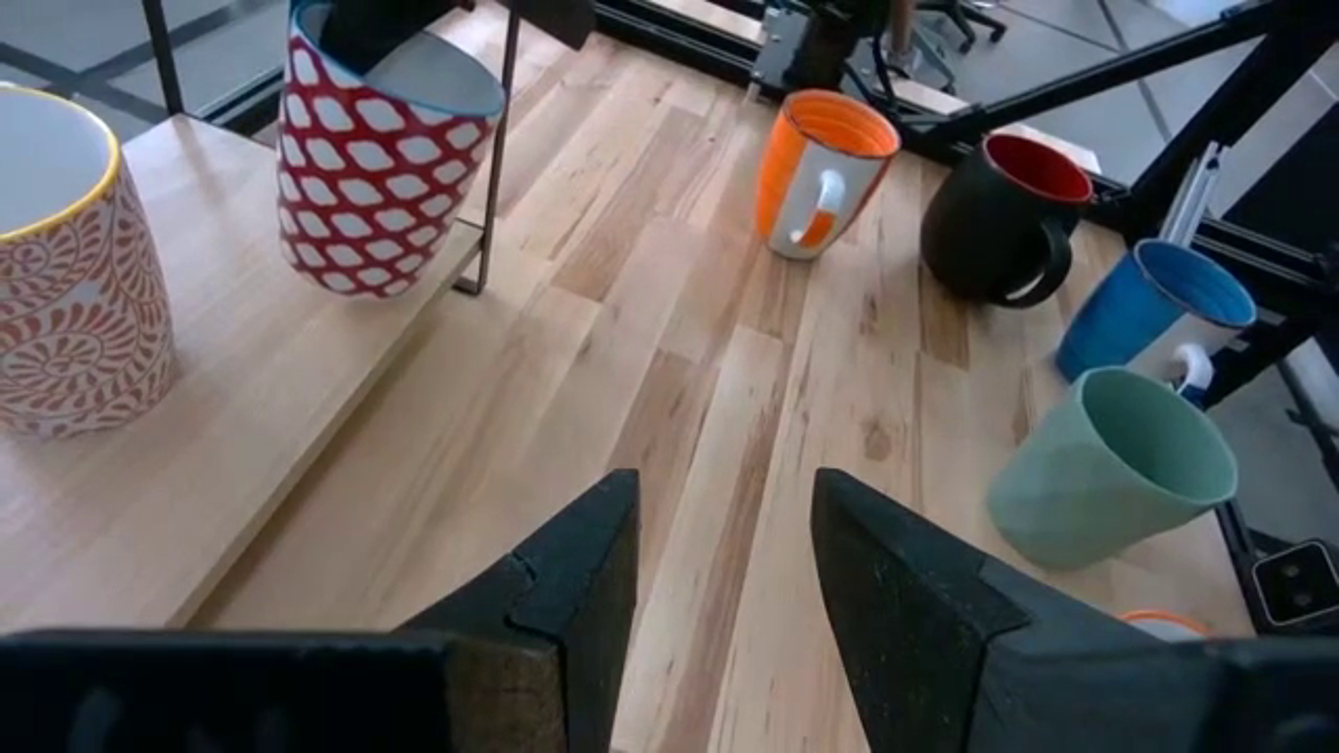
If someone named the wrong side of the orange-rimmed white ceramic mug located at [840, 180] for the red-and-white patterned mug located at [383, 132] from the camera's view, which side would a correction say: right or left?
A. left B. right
A
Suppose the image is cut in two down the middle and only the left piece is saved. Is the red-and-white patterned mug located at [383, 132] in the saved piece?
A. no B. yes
B
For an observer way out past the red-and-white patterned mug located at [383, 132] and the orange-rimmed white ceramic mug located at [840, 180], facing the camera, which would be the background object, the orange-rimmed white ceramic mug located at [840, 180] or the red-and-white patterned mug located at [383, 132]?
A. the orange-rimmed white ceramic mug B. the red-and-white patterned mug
B
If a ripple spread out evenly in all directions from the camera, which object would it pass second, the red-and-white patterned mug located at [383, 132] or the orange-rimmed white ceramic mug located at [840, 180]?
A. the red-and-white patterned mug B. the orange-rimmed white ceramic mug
B
